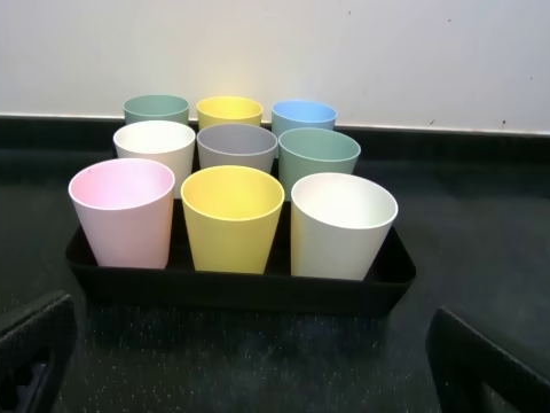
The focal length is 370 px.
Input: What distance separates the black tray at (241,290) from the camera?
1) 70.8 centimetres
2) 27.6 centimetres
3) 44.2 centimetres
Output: 2
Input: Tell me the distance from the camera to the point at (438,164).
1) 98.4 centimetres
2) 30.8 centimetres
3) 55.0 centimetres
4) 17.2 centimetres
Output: 3
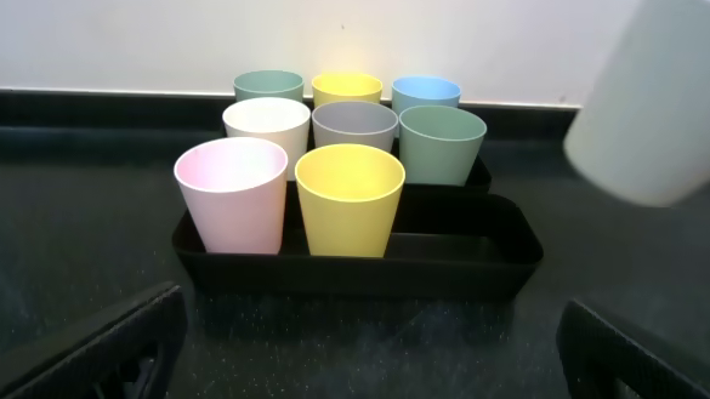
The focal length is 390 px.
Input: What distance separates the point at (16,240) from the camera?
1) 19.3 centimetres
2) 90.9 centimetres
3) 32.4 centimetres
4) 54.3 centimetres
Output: 3
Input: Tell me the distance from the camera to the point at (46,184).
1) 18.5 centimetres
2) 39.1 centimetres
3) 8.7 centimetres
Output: 2
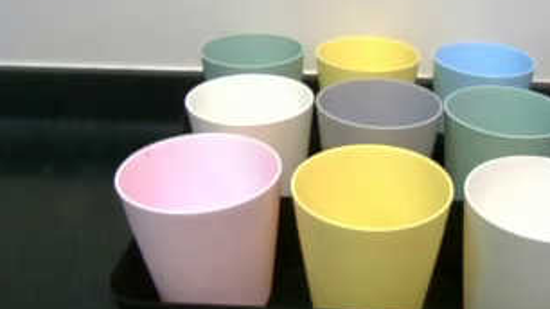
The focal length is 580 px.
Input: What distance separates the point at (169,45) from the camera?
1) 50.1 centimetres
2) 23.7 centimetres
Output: 1
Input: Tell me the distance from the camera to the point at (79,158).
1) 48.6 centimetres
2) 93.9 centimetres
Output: 1
